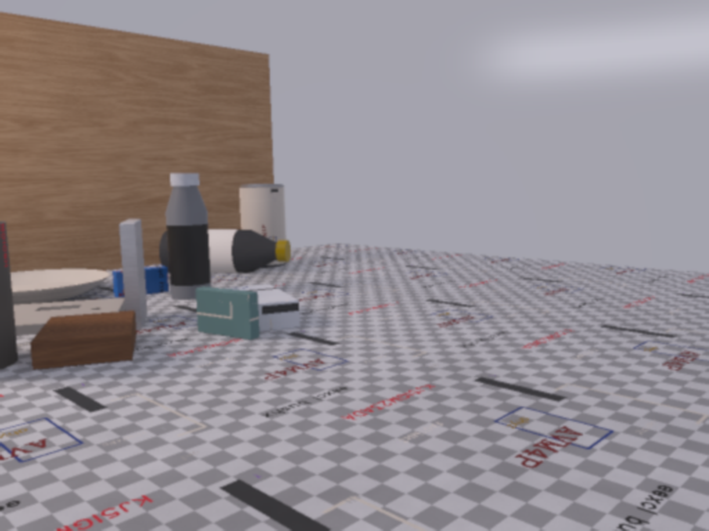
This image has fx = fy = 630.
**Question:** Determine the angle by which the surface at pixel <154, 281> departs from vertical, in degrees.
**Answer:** 0

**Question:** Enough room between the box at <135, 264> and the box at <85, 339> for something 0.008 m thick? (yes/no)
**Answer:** yes

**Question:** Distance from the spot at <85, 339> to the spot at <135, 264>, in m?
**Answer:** 0.112

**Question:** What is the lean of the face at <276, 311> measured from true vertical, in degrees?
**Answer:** 0

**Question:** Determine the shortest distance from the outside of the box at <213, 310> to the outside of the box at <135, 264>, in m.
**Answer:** 0.054

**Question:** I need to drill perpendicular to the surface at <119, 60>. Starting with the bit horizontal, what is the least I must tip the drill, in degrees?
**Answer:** 0

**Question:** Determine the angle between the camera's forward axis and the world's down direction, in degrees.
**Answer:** 82

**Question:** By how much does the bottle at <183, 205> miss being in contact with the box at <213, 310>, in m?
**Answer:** 0.151

